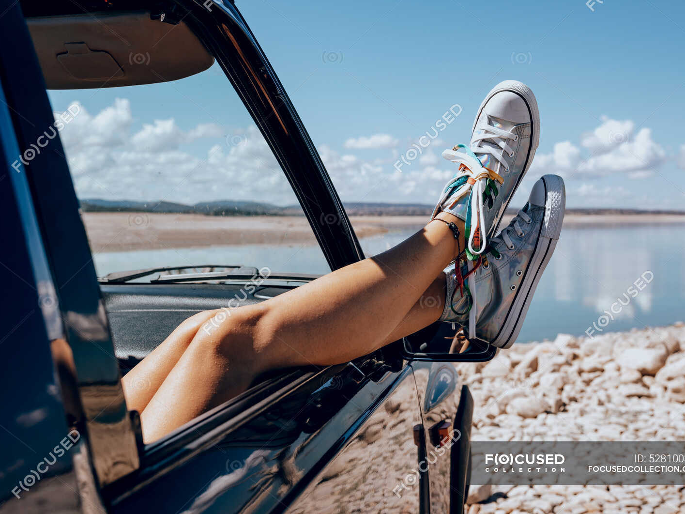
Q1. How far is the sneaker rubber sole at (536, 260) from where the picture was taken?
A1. It's about 108.8 cm away.

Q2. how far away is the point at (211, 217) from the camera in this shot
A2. It's 108.3 cm away.

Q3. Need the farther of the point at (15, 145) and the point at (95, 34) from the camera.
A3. The point at (95, 34), I'd say.

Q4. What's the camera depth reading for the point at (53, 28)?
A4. Around 92.4 cm.

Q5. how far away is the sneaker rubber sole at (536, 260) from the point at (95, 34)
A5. About 65.0 cm apart.

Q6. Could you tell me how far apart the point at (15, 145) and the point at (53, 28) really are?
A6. Roughly 43.6 cm.

